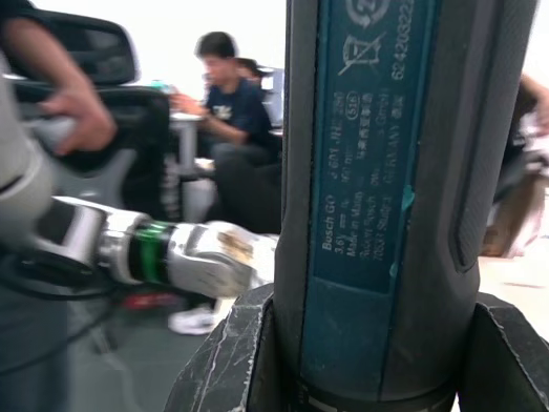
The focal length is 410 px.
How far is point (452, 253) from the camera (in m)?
0.06
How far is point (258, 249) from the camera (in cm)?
35.9
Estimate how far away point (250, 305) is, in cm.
7.6
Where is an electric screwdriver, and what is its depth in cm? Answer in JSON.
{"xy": [395, 146], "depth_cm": 5.7}
